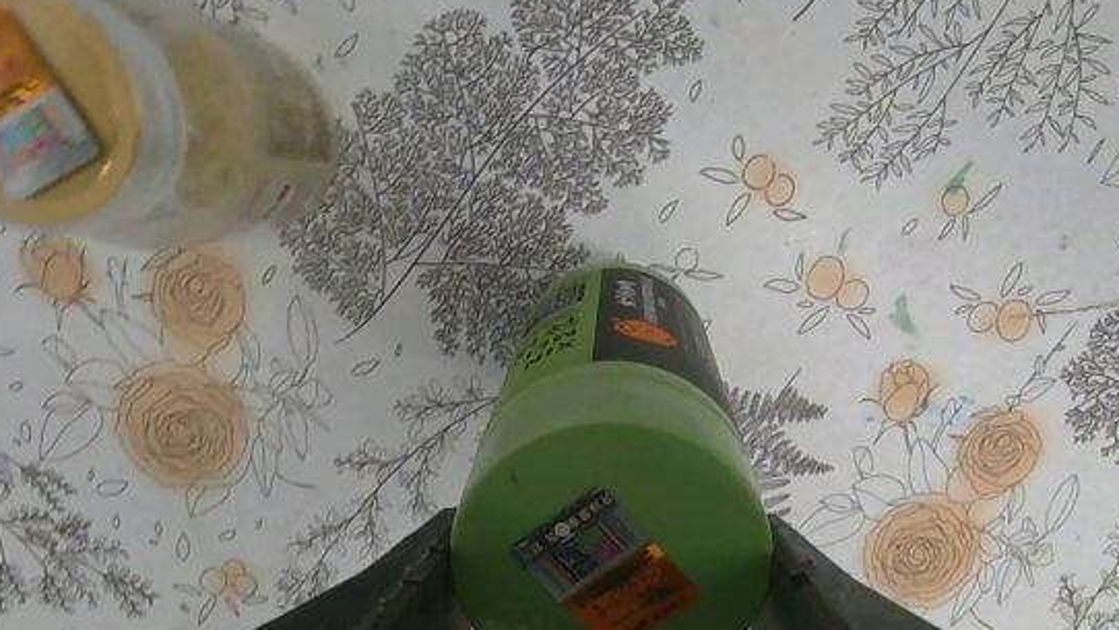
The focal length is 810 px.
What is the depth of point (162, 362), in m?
0.24
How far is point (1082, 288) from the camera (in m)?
0.24
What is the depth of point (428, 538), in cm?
12.6
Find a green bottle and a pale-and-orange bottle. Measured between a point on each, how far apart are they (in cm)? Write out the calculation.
Green bottle: pixel (608, 482), depth ≈ 11.9 cm
Pale-and-orange bottle: pixel (112, 100), depth ≈ 12.9 cm
Difference across the image ≈ 10.1 cm
Depth difference = 12.9 - 11.9 = 1.0 cm
Total distance = √(difference across the image² + depth difference²) = √(10.1² + 1.0²) = 10.1 cm
